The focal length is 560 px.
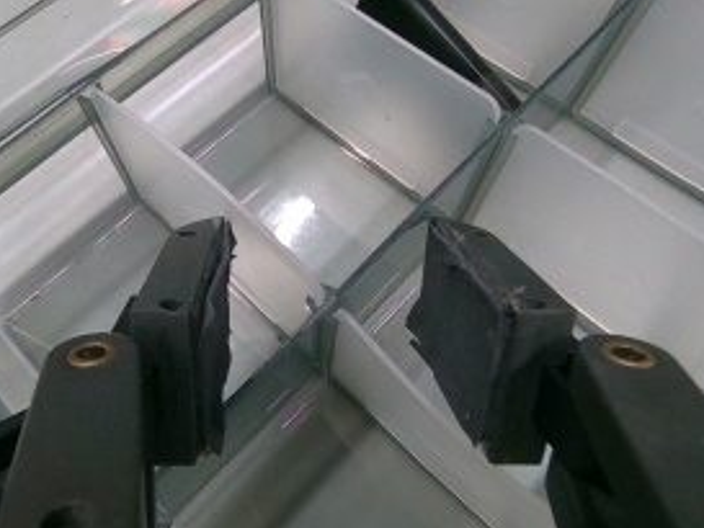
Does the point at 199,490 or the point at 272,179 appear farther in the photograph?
the point at 272,179

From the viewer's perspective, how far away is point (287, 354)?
8.1 centimetres

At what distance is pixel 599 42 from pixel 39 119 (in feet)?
0.368

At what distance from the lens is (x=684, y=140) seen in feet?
0.465

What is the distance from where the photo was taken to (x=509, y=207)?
0.122m

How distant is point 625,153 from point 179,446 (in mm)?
137

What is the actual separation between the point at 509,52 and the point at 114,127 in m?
0.107

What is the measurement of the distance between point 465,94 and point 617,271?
0.148 feet

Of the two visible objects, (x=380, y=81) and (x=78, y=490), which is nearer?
(x=78, y=490)

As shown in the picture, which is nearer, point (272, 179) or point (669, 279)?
point (669, 279)

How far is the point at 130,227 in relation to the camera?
0.135m

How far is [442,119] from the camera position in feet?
0.381

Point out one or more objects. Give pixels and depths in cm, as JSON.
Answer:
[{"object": "dividers", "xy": [179, 194], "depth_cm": 10.7}]

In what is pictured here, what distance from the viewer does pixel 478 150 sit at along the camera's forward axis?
0.101 m

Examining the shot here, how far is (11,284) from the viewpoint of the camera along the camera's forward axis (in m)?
0.127

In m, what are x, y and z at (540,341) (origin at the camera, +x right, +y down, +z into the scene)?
(0.021, 0.009, 0.066)

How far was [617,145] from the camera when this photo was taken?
153 mm

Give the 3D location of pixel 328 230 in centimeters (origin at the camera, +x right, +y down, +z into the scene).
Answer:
(-0.6, -0.8, 14.0)
